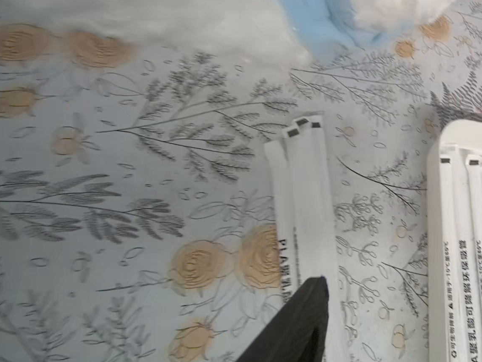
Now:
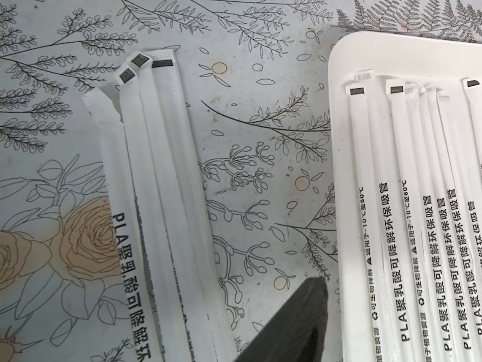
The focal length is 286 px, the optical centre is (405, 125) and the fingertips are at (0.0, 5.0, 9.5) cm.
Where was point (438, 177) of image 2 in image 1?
out of view
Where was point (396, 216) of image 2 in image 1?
[472, 270]
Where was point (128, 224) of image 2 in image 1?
[288, 248]
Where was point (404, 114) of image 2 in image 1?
[479, 184]
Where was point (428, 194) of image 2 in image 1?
out of view
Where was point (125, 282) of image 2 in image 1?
[283, 294]
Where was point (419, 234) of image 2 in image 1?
out of view
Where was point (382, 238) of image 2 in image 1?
[460, 287]
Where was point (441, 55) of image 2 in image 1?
out of view
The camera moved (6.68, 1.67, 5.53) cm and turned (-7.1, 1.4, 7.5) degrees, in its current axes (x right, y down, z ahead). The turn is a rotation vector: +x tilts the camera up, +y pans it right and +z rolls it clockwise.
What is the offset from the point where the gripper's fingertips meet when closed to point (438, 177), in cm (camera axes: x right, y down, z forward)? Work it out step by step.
Match in image 1: out of view, so can't triangulate
Estimated depth ~ 21.1 cm
Right of the camera ~ 2.4 cm
Down from the camera ~ 3.6 cm
From the fingertips = (right, down, depth) - fingertips = (2.4, 3.6, 21.1) - (0.0, 5.0, 9.5) = (2.4, -1.4, 11.6) cm
Between the fingers? no
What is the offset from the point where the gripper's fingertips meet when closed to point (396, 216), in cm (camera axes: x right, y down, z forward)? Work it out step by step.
Match in image 1: (472, 270)
Lens distortion: small
With the camera's turn undone = (472, 270) rotated by (7.1, -1.4, -7.5) degrees = (477, 219)
Disparity in x = 477 - 396 = 81 px
Pixels from centre = 477 - 405 = 72 px
Depth = (focal length * move right - pixels from centre * move ahead) / disparity = (286 * 6.68 - 72 * 5.53) / 81 = (1910.48 - 398.16) / 81 = 1512.32 / 81 = 18.7 cm
Right of the camera ~ -0.5 cm
Down from the camera ~ 5.5 cm
From the fingertips = (right, down, depth) - fingertips = (-0.5, 5.5, 18.7) - (0.0, 5.0, 9.5) = (-0.5, 0.5, 9.2) cm
Between the fingers? no
